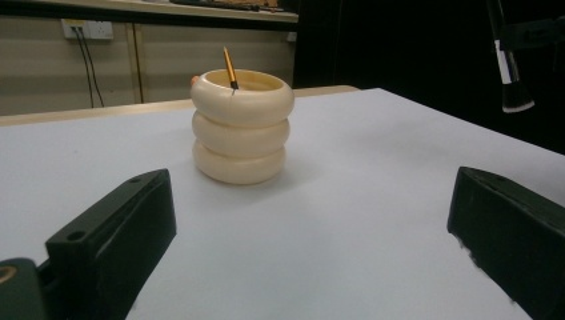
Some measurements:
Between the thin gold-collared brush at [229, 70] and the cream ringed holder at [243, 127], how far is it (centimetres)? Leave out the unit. 8.2
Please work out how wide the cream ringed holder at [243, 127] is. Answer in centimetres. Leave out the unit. 9.5
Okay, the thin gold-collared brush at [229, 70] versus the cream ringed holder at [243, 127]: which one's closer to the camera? cream ringed holder
